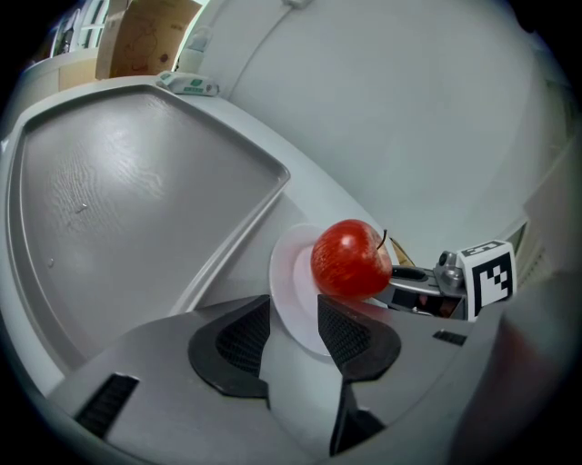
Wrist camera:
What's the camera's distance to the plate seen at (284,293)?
I'd say 4.8in.
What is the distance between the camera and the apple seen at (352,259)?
Depth: 4.9in.
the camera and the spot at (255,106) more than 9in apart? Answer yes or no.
yes
